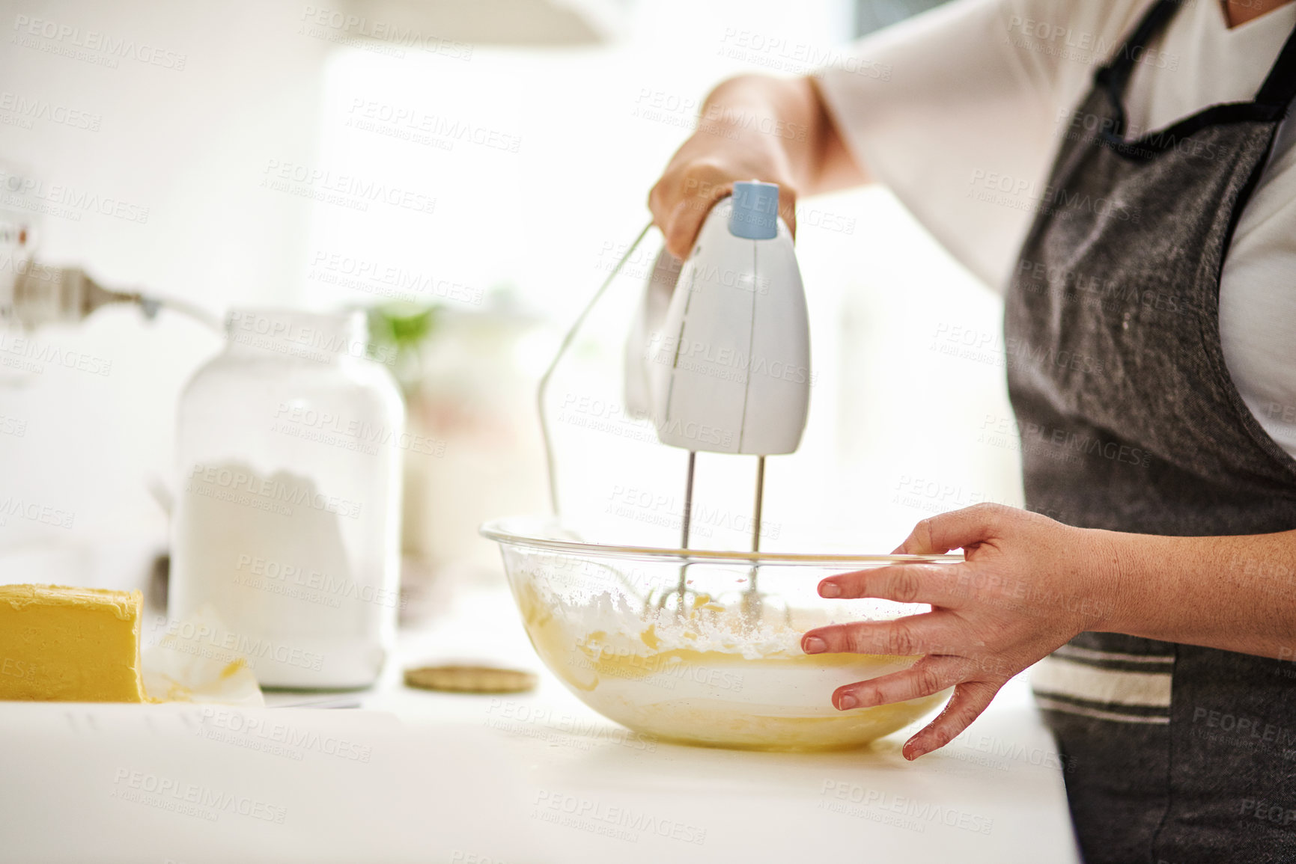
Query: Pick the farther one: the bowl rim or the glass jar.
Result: The glass jar
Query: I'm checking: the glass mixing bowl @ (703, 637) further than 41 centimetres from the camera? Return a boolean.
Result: True
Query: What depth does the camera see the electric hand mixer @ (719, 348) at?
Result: 71.6 centimetres
